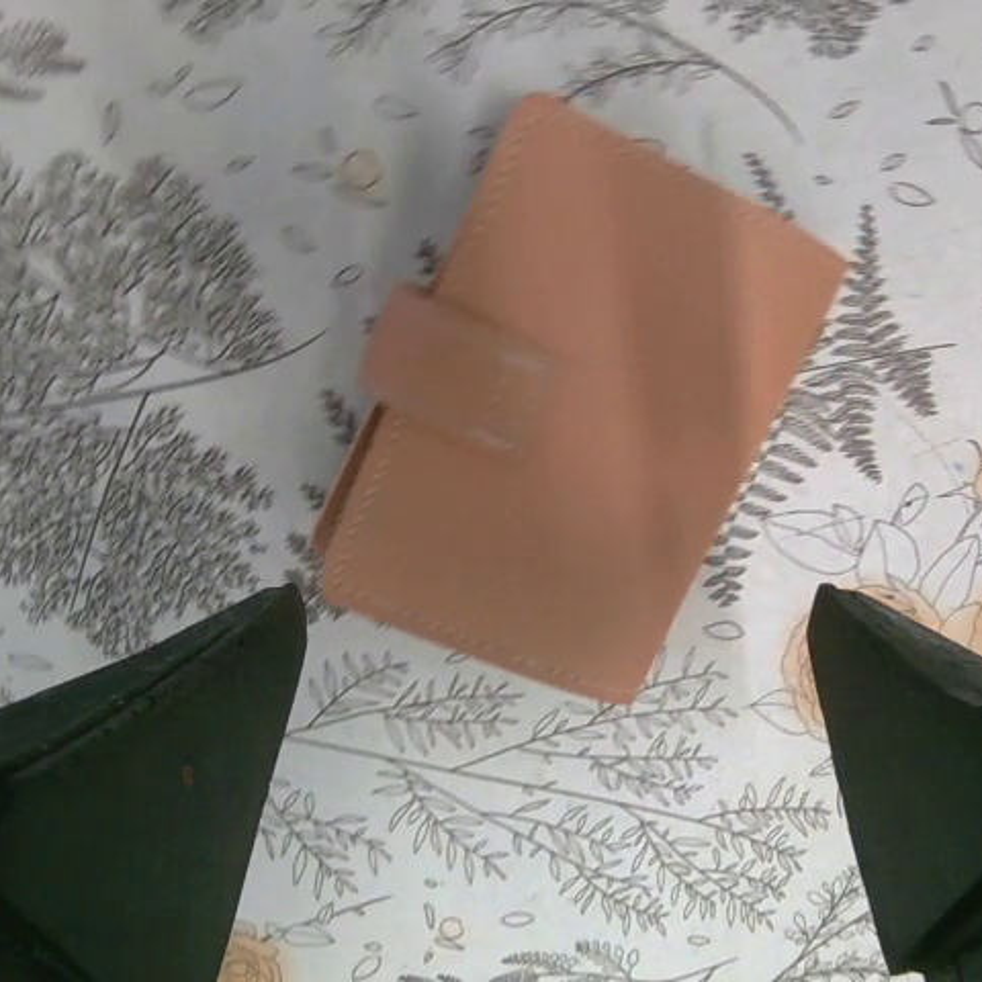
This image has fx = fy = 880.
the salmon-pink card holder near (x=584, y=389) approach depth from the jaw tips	1.8 in
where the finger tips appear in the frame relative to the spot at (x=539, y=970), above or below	above
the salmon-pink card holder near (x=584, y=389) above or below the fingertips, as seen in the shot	above
